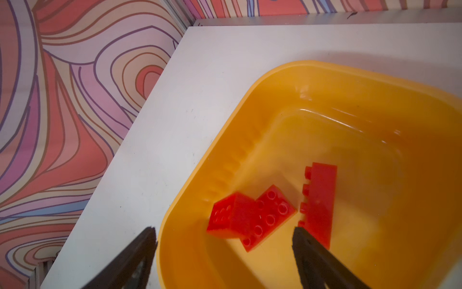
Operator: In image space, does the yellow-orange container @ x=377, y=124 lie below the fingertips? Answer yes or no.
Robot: no
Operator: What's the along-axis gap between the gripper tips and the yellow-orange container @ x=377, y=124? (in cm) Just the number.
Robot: 7.3
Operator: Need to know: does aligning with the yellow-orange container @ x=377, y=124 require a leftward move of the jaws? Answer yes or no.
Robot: no
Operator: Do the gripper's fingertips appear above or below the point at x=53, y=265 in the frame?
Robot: above
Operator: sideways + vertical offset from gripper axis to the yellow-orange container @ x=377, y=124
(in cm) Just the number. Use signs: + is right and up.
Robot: [14.1, 3.6]
